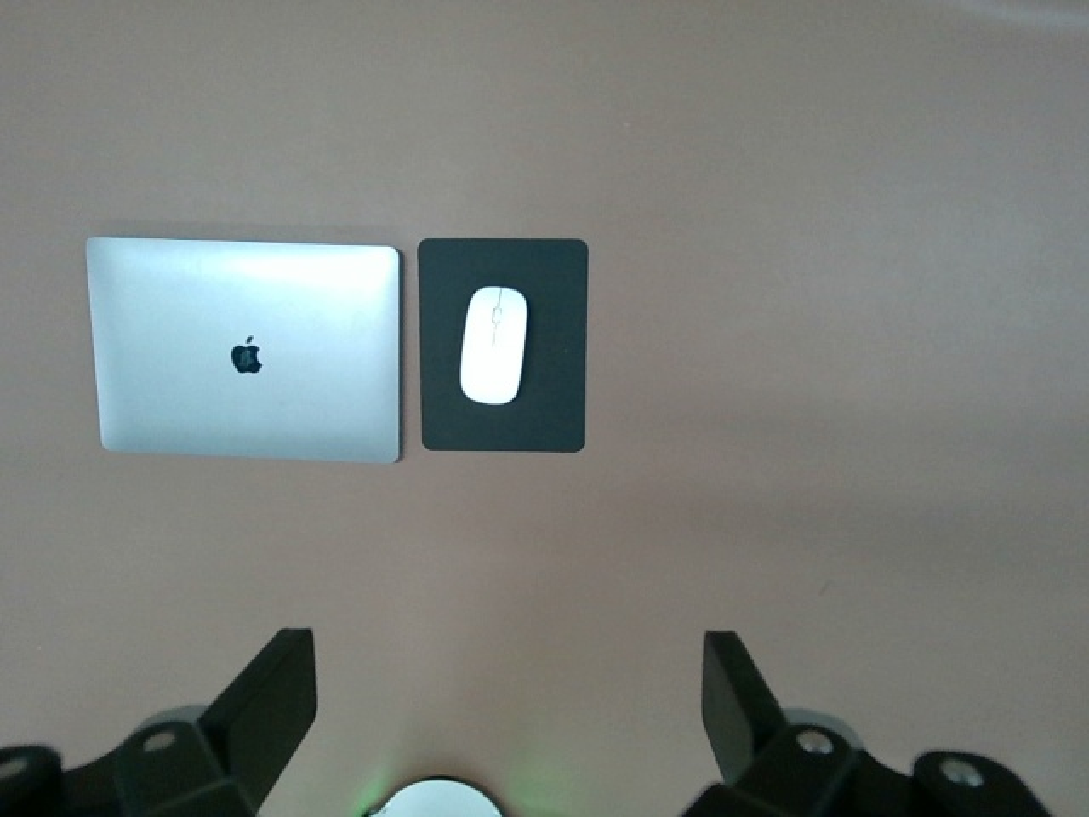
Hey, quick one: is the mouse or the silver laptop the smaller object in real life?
The mouse.
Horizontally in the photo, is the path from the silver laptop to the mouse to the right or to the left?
Right.
